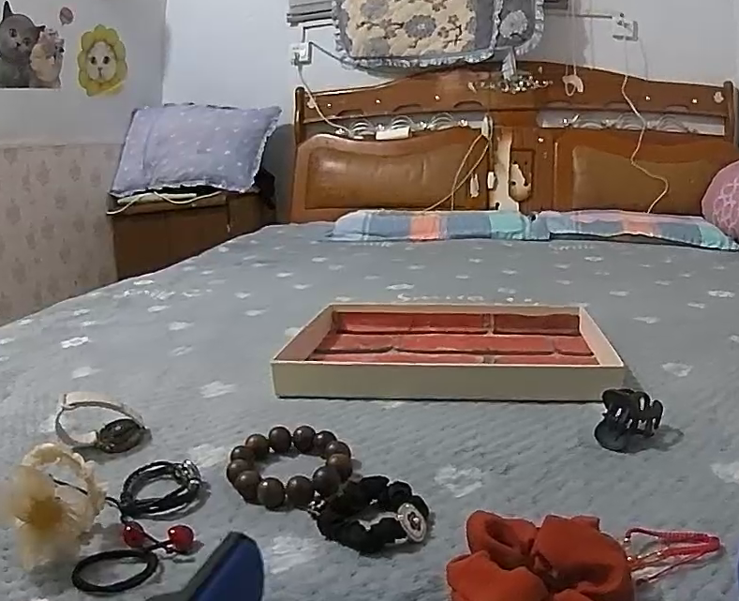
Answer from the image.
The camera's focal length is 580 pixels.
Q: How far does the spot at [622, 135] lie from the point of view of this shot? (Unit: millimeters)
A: 1979
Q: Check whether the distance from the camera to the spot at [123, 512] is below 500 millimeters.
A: Yes
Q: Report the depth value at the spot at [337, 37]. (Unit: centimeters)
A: 224.0
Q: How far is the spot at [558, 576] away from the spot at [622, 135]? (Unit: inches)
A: 82.4
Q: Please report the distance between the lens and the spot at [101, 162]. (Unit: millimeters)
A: 2185
